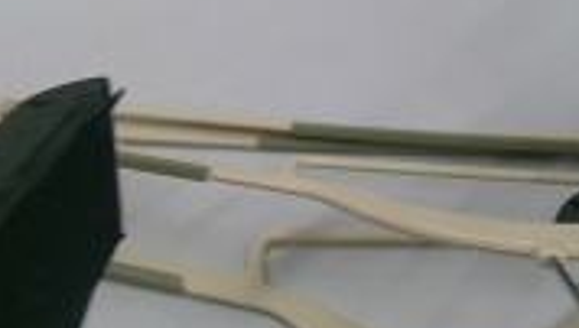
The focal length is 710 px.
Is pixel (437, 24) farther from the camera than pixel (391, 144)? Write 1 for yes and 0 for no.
1
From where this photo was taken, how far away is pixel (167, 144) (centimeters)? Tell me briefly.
In camera coordinates, pixel (167, 144) has a depth of 31.4 centimeters.
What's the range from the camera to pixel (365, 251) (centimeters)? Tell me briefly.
The depth of pixel (365, 251) is 28.3 centimeters.
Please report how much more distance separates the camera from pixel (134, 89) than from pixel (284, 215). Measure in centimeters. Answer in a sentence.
The depth gap between pixel (284, 215) and the farther pixel (134, 89) is 4.4 centimeters.
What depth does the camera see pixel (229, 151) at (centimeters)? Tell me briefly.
The camera is separated from pixel (229, 151) by 31.5 centimeters.
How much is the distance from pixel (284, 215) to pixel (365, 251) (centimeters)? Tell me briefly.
Straight-line distance, pixel (284, 215) to pixel (365, 251): 3.6 centimeters.
